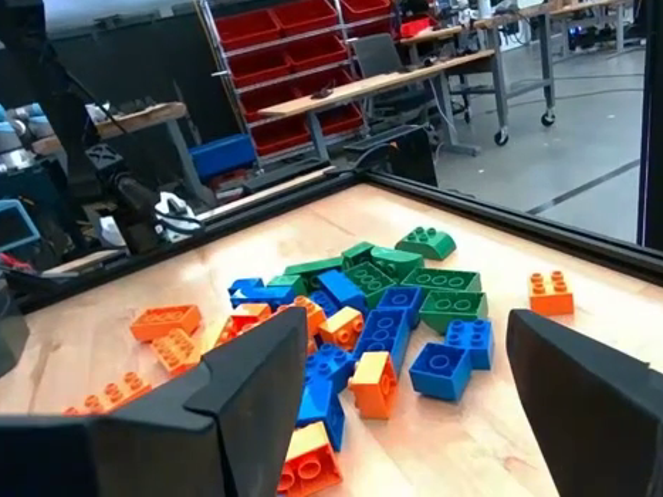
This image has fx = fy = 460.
Suppose the frame gets spun around a half turn. Would the blue block @ <442, 367> then be to the right or left of the orange block @ <548, 290>?
right

In the camera image, the blue block @ <442, 367> is present on which side of the orange block @ <548, 290>: right or left?
left

